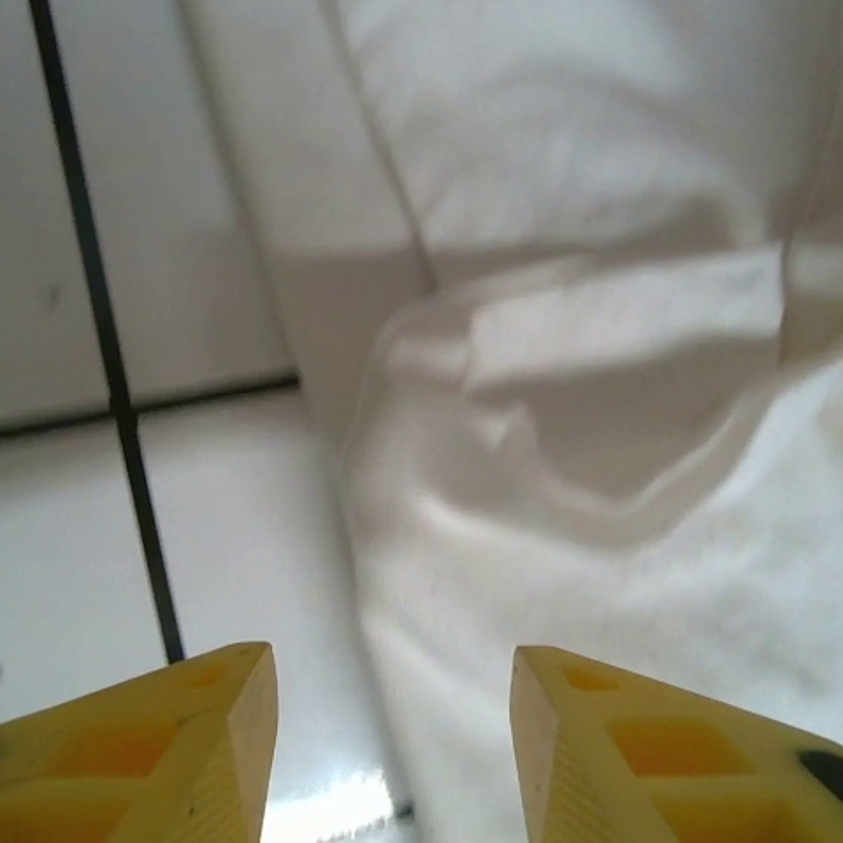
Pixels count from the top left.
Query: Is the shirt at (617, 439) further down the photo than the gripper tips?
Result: no
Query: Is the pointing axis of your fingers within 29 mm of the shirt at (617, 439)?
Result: no
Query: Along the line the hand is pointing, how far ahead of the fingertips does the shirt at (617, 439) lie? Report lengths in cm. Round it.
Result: 8 cm
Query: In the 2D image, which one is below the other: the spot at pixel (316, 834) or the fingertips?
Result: the spot at pixel (316, 834)
